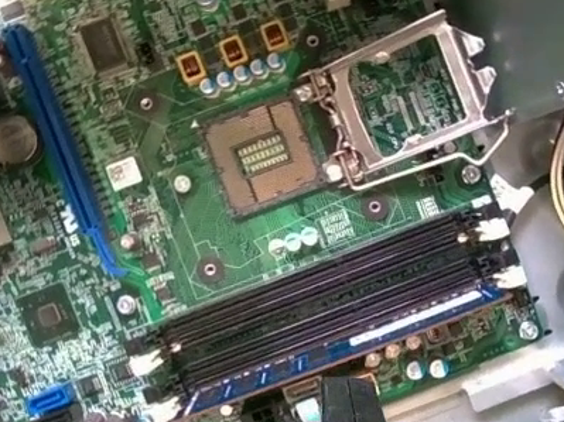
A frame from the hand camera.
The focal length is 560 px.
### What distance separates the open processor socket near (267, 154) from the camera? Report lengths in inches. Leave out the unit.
9.3

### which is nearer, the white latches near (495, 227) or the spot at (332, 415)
spot at (332, 415)

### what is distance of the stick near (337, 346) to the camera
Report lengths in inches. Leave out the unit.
8.6

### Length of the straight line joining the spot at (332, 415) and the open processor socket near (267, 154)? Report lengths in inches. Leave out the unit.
5.0

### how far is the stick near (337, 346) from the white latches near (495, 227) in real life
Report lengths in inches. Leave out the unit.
3.1

